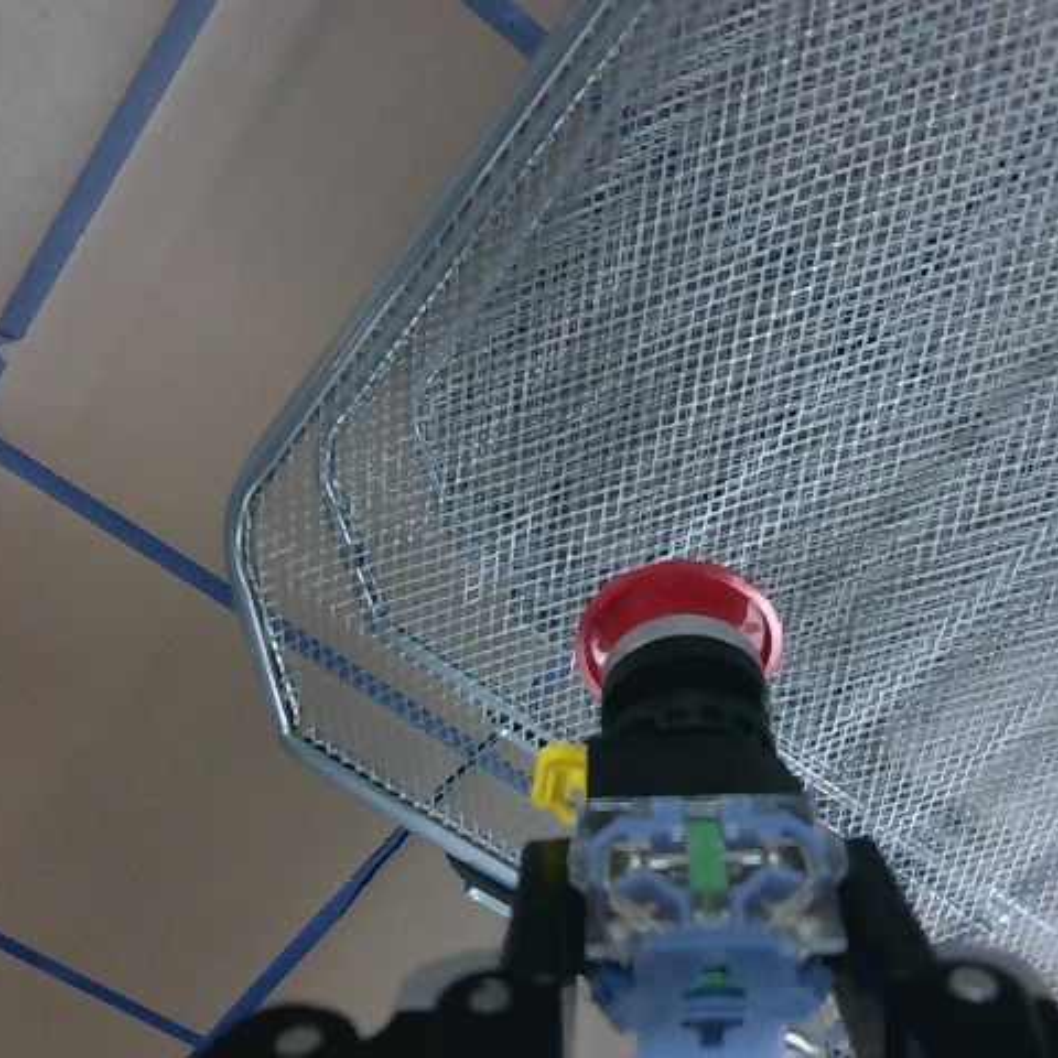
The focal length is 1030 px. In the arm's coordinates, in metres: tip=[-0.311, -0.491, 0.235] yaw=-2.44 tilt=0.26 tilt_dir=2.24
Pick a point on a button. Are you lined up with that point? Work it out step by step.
Button: at (686, 730)
Spot straight below the gripper: (699, 898)
Error right in the picture: about -0.001 m
Error up in the picture: about 0.019 m
Picture right, in the arm's axes = (cos(yaw), sin(yaw)) = (cos(-2.44), sin(-2.44)) = (-0.764, -0.645)
Picture up, in the arm's axes = (-sin(yaw), cos(yaw)) = (0.645, -0.764)
Move = error right * picture right + error up * picture up = -0.001 * (-0.764, -0.645) + 0.019 * (0.645, -0.764) = (0.013, -0.014) m
New position = tip + move = (-0.311, -0.491) + (0.013, -0.014) = (-0.298, -0.505) m
Length of the move = sqrt(0.013^2 + (-0.014)^2) = 0.019 m
Lined up (within 0.02 m)? 0.019 < 0.02, so yes
